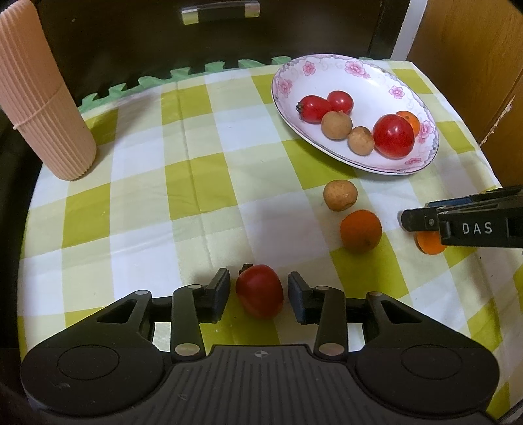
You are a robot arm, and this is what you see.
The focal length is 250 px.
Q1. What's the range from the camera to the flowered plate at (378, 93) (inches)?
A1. 9.8

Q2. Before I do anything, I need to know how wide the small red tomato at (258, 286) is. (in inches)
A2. 1.1

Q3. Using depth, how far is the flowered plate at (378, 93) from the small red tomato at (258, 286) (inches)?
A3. 10.6

